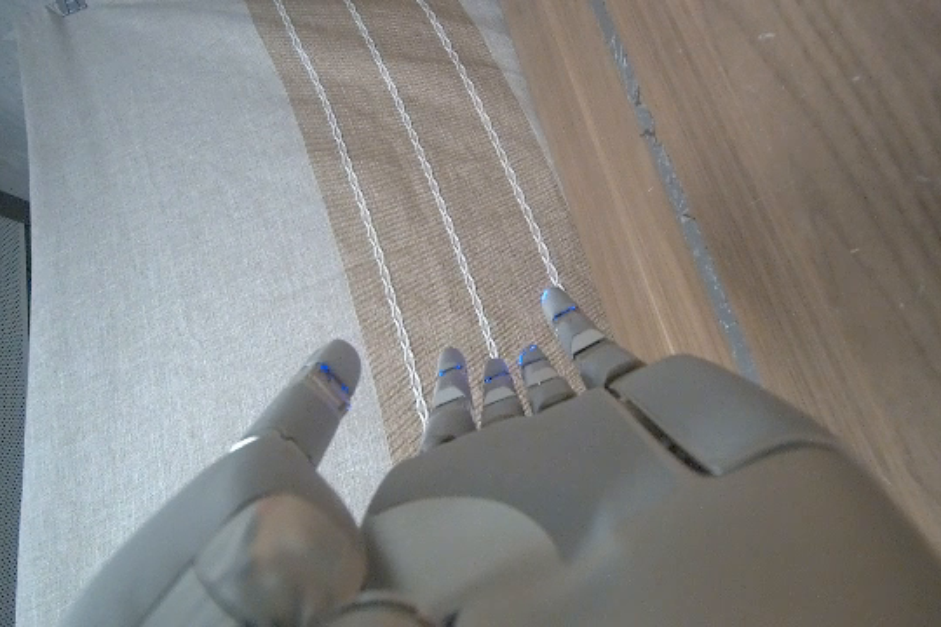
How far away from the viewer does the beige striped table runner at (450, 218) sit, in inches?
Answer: The depth is 21.7 inches.
